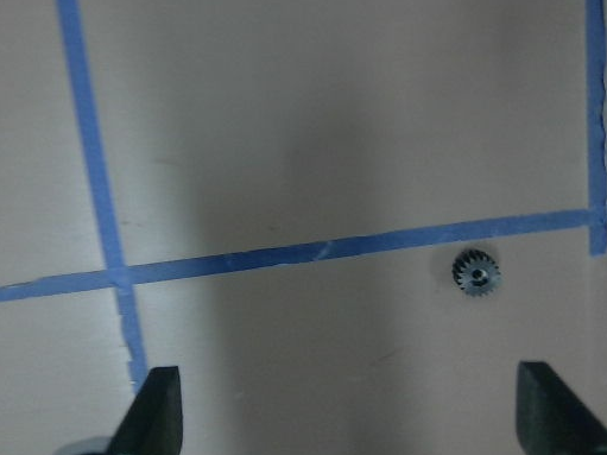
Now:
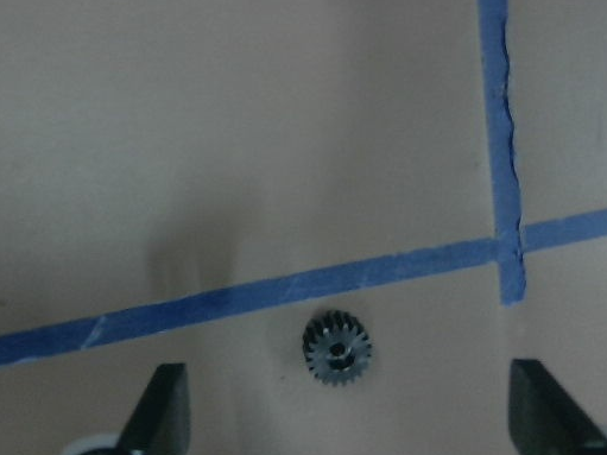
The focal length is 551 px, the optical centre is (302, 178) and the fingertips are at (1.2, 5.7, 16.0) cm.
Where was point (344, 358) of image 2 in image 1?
[481, 280]
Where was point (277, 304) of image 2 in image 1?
[438, 243]
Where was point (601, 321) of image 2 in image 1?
out of view
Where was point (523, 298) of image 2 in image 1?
[605, 252]
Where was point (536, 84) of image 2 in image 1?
out of view
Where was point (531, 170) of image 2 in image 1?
out of view
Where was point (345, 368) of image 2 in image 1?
[482, 286]
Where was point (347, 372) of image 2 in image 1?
[483, 288]
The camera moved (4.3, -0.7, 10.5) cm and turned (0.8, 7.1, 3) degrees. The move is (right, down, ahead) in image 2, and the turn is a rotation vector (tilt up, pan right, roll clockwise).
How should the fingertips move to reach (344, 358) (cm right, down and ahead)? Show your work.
Same point in image 1: (481, 280)
Lens distortion: small
Corrected for the turn = (481, 280) rotated by (-0.8, -7.1, -3) degrees = (414, 277)
Shift in y = 277 − 358 = -81 px
Pixels from centre = 277 − 178 = 99 px
Depth = (focal length × move down − pixels from centre × move ahead) ÷ shift = (551 × (-0.7) − 99 × 10.5) ÷ (-81) = (-385.7 − 1039.5) ÷ (-81) = -1425.2 ÷ (-81) = 17.6 cm
Right of the camera = (x − centre x) × depth ÷ focal length = (344 − 302) × 17.6 ÷ 551 = 1.3 cm
Down from the camera = (y − centre y) × depth ÷ focal length = (358 − 178) × 17.6 ÷ 551 = 5.7 cm
From the fingertips = (right, down, depth) − fingertips = (1.3, 5.7, 17.6) − (1.2, 5.7, 16.0) = (0.1, 0.0, 1.6) cm
Is that point where the fingertips would close? no
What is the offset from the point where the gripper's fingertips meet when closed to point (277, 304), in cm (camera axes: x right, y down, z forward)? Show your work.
Same point in image 1: (438, 243)
Lens distortion: small
Corrected for the turn = (438, 243) rotated by (-0.8, -7.1, -3) degrees = (371, 244)
Shift in x = 371 − 277 = 94 px
Pixels from centre = 371 − 302 = 69 px
Depth = (focal length × move right − pixels from centre × move ahead) ÷ shift = (551 × 4.3 − 69 × 10.5) ÷ 94 = (2369.3 − 724.5) ÷ 94 = 1644.8 ÷ 94 = 17.5 cm
Right of the camera = (x − centre x) × depth ÷ focal length = (277 − 302) × 17.5 ÷ 551 = -0.8 cm
Down from the camera = (y − centre y) × depth ÷ focal length = (304 − 178) × 17.5 ÷ 551 = 4.0 cm
From the fingertips = (right, down, depth) − fingertips = (-0.8, 4.0, 17.5) − (1.2, 5.7, 16.0) = (-2.0, -1.7, 1.5) cm
Is that point where the fingertips would close? no
